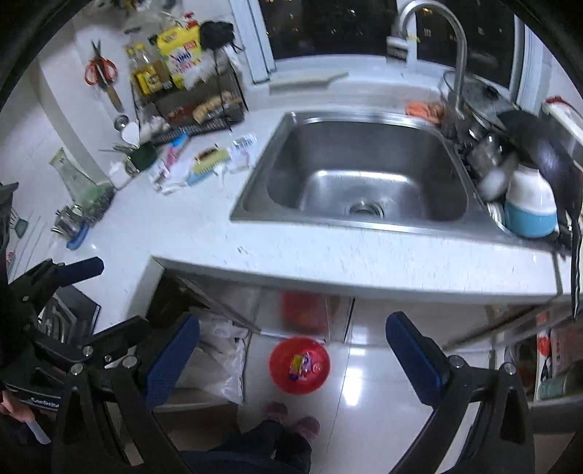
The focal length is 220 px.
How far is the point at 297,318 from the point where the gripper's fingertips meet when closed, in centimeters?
46.4

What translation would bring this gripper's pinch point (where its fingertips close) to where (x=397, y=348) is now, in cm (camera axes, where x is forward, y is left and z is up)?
(-4.0, -4.8, -1.0)

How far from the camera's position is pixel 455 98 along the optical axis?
0.312 meters

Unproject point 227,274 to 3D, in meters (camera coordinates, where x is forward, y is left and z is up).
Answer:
(0.303, 0.096, -0.034)

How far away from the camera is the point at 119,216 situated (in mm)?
427

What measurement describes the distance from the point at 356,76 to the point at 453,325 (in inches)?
29.75

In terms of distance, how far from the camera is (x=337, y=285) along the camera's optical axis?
255 mm

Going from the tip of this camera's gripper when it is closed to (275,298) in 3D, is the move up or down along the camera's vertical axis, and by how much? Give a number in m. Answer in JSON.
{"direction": "down", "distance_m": 0.062}

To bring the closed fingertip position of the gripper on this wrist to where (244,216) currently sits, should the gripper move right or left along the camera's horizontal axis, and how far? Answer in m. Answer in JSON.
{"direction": "left", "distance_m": 0.076}

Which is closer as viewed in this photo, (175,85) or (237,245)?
(237,245)

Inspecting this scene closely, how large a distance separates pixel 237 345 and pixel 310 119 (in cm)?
84.7

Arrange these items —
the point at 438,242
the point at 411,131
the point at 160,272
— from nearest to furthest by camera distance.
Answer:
the point at 438,242 < the point at 160,272 < the point at 411,131

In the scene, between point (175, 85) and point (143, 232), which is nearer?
point (143, 232)

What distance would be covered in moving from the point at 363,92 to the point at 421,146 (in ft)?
0.747

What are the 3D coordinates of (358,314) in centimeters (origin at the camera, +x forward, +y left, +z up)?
(43.3, -13.4, -13.5)

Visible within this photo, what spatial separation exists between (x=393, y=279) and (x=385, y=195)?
400 mm

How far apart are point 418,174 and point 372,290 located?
1.524 feet

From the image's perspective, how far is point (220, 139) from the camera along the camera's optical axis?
519 mm

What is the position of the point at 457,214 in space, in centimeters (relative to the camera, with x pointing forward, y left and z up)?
(33.0, -31.0, 6.7)

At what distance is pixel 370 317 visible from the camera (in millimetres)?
435

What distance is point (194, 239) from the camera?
1.070 feet

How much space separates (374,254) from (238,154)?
1.192 ft

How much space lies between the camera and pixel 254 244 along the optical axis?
297 mm

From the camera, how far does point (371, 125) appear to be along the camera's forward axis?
0.484 meters

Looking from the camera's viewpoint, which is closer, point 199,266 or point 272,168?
point 199,266

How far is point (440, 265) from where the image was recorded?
0.230 m

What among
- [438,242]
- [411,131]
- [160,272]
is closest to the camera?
[438,242]
